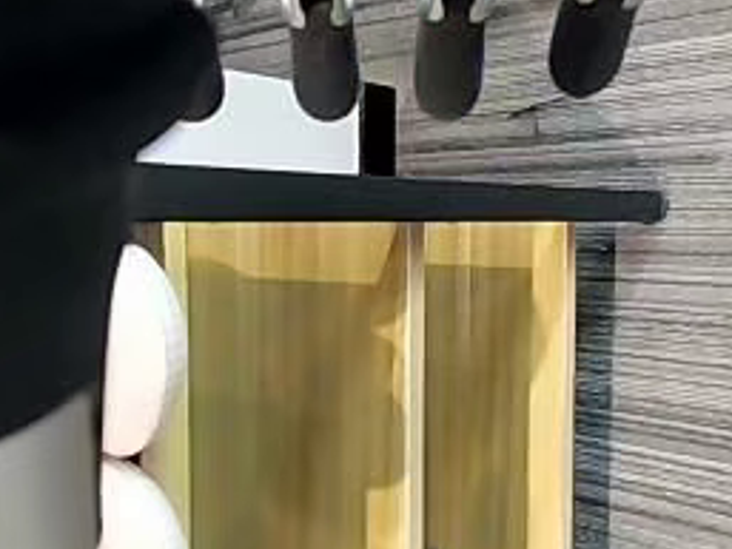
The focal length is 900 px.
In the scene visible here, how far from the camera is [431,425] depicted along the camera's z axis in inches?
27.39

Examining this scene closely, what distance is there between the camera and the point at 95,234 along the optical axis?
62 millimetres

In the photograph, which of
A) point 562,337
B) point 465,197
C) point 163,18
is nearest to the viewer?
point 163,18

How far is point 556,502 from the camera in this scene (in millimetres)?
650

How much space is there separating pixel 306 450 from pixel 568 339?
229 mm

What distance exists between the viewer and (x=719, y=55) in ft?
2.14

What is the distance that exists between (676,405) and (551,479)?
0.373ft

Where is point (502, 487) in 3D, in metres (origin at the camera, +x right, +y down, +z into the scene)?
(0.098, 0.156, 0.661)

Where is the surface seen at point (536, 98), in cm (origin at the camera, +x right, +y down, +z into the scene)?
(13.6, -14.4, 74.2)

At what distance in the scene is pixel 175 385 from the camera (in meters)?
0.34

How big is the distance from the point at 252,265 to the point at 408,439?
0.455ft

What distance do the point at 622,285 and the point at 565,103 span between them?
15.1 centimetres

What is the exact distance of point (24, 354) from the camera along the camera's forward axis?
5.9cm

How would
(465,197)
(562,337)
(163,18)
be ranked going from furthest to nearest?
1. (562,337)
2. (465,197)
3. (163,18)

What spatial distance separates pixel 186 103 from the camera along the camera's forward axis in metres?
0.07

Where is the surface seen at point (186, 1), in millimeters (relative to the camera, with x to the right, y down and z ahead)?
(-13, -19, 61)

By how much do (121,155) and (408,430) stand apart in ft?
1.45

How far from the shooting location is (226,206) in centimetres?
37.5

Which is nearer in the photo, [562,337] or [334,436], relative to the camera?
[334,436]

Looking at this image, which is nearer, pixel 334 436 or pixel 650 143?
pixel 334 436

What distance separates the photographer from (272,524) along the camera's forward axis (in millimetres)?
534

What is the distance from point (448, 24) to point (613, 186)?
56.7cm
